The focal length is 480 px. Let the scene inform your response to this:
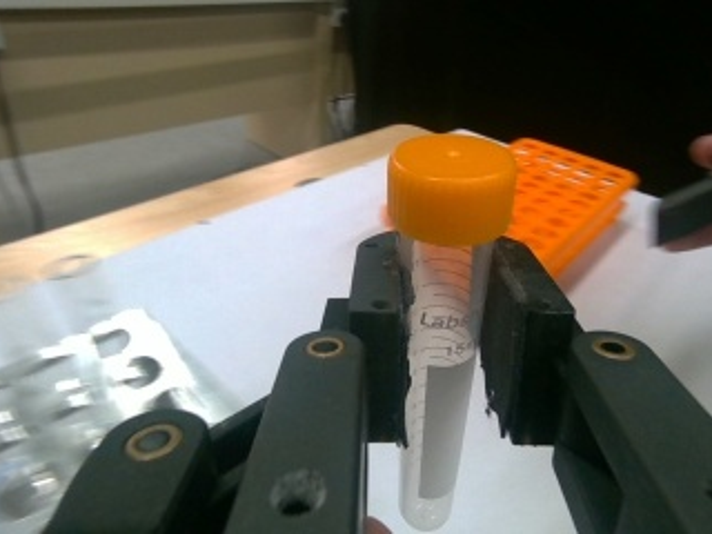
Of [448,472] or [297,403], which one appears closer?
[297,403]

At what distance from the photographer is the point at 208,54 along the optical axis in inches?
62.03

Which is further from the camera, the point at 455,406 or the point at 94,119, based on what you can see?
the point at 94,119

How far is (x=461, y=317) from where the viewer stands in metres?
0.092

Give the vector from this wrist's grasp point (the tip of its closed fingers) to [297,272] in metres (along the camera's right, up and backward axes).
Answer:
(-0.062, 0.003, -0.263)

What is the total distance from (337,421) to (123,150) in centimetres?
246.1

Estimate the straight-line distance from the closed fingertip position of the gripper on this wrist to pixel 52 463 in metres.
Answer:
0.134

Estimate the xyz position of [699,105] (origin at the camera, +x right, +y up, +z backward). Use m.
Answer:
(0.670, 0.315, -0.890)

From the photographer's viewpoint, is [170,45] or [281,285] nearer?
[281,285]

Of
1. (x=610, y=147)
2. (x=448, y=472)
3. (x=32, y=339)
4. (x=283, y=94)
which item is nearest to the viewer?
(x=448, y=472)

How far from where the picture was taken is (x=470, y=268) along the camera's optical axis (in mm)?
88

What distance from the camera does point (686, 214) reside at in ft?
0.766

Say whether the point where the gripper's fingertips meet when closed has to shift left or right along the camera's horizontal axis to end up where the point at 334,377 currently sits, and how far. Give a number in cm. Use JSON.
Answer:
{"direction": "left", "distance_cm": 2.0}

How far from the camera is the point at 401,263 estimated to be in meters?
0.093

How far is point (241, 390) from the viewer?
0.281 metres

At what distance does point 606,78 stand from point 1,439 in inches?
46.56

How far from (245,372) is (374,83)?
1.366 metres

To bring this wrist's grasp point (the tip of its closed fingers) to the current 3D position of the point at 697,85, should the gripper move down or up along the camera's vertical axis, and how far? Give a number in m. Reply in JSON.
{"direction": "up", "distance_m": 0.358}

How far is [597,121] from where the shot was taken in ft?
3.525

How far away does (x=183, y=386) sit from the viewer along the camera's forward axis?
0.187 metres

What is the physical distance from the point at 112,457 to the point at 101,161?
236.9 cm

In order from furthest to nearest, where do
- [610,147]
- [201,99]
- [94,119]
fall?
1. [201,99]
2. [94,119]
3. [610,147]

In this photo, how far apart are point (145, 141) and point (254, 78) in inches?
33.92

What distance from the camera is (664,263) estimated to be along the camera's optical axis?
15.98 inches

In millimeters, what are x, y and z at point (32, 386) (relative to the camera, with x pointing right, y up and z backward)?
(-119, -44, -185)

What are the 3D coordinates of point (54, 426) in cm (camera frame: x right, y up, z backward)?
(-10.2, -5.4, -17.1)

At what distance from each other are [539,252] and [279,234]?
0.704 ft
